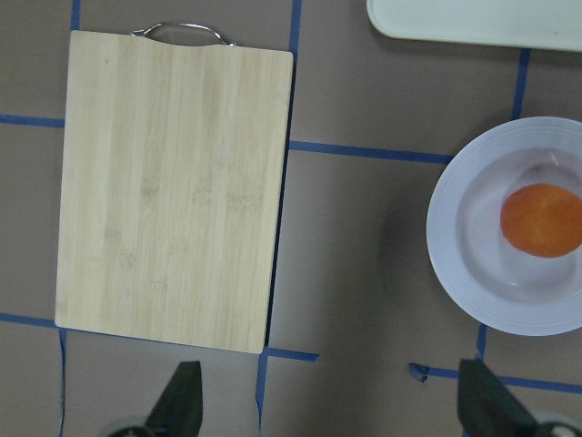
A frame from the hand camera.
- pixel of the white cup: White cup not visible
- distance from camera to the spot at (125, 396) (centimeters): 50.2
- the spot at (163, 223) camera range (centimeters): 46.7
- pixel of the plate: (450, 237)
